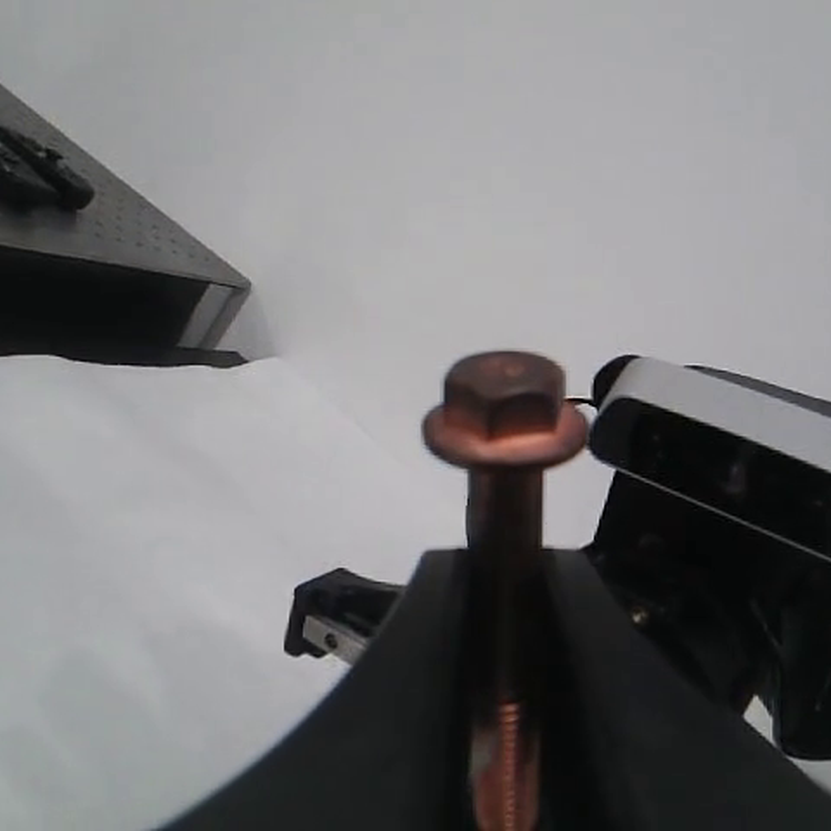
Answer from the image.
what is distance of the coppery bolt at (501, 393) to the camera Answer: 95 mm
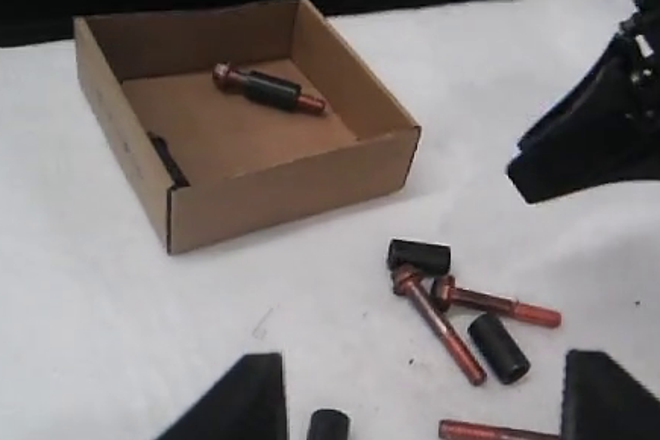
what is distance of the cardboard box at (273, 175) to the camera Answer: 380 mm
